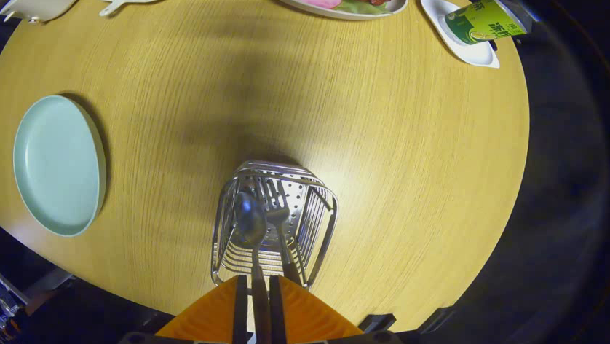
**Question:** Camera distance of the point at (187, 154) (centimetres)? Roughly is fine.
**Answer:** Around 22 centimetres.

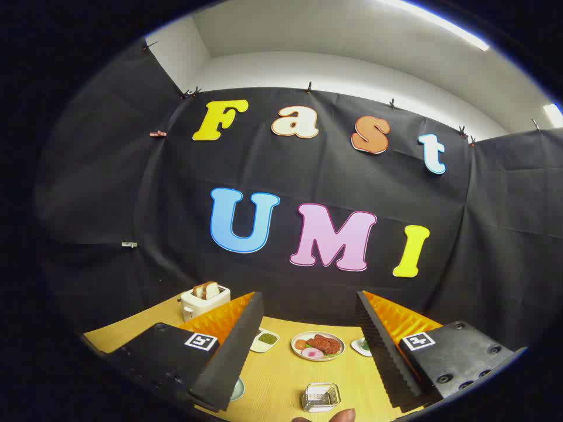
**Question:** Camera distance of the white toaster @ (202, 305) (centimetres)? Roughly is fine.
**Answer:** Around 56 centimetres.

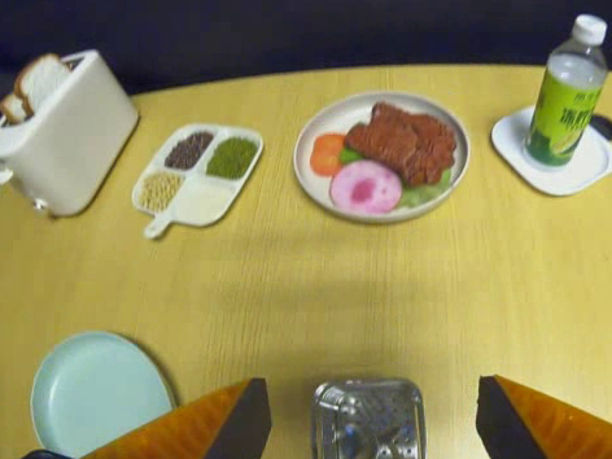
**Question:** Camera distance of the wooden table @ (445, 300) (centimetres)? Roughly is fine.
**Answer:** Around 37 centimetres.

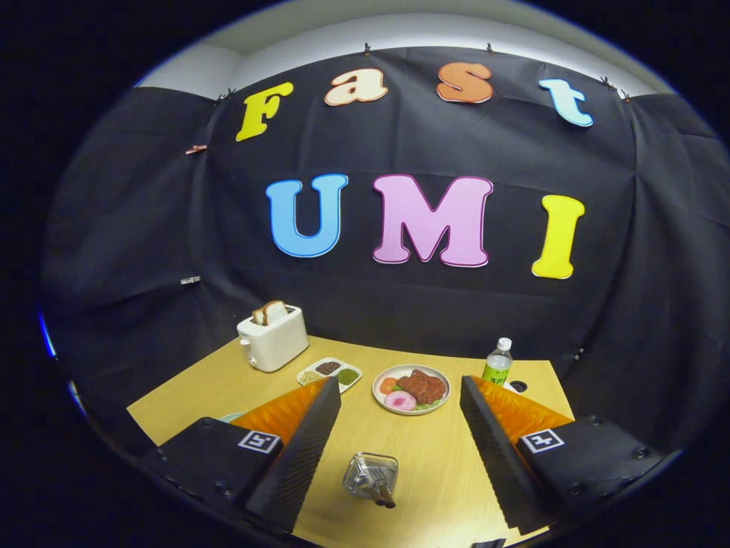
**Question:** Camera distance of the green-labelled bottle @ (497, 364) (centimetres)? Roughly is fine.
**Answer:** Around 44 centimetres.

